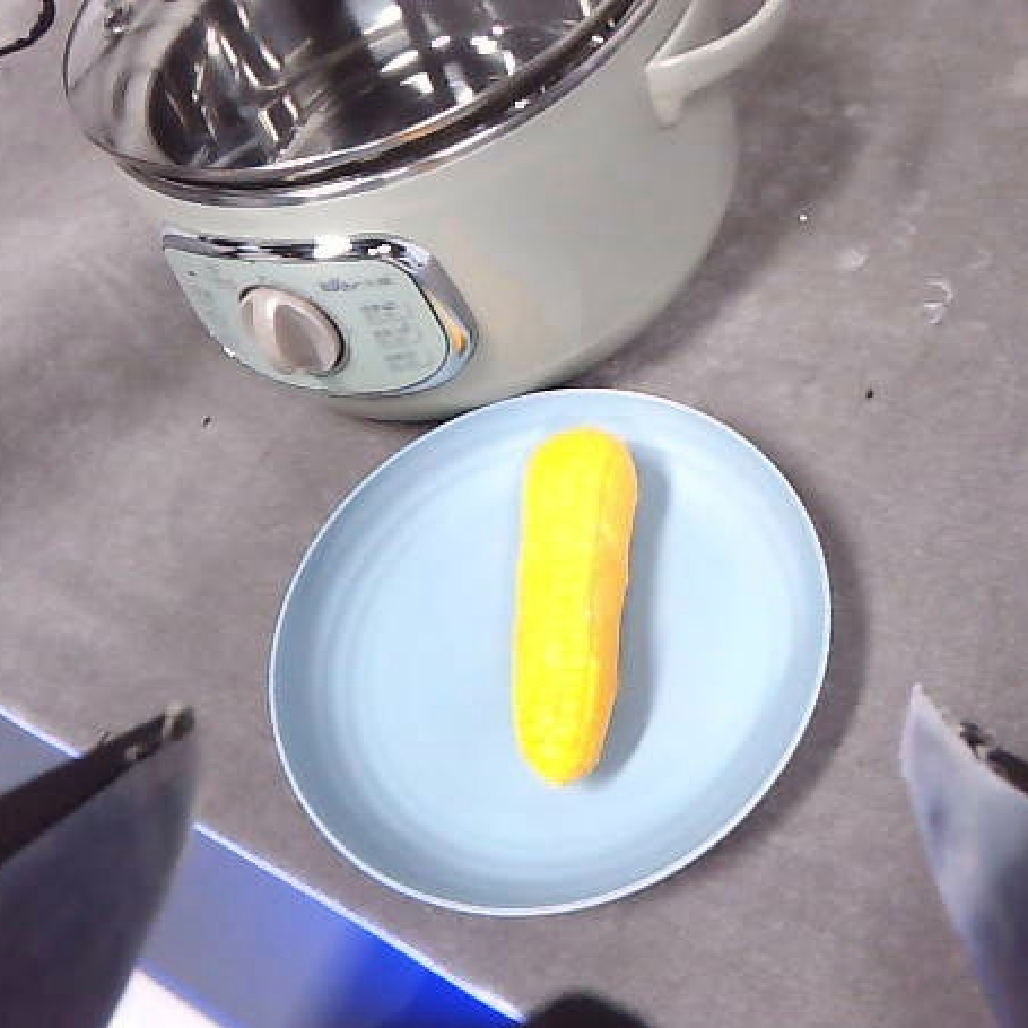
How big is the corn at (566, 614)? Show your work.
Real size ≈ 12.9 cm
Edge pixels: (549, 780), (587, 429)
Apparent size = √((587 − 549)² + (780 − 429)²) = 353 px
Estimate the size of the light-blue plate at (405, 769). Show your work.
Real size ≈ 20.2 cm
Edge pixels: (347, 855), (753, 449)
Apparent size = √((753 − 347)² + (855 − 449)²) = 574 px
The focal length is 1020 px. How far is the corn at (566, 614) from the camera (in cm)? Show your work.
Depth = focal length × real size ÷ apparent size = 1020 × 12.9 ÷ 353 = 37.3 cm
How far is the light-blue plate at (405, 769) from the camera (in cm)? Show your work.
Depth = focal length × real size ÷ apparent size = 1020 × 20.2 ÷ 574 = 35.9 cm
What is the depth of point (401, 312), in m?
0.359
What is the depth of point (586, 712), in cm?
33.2
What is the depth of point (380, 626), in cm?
39.8
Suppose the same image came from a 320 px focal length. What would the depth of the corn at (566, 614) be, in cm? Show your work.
Depth = focal length × real size ÷ apparent size = 320 × 12.9 ÷ 353 = 11.7 cm
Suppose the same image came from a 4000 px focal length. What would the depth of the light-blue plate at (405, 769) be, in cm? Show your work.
Depth = focal length × real size ÷ apparent size = 4000 × 20.2 ÷ 574 = 140.8 cm
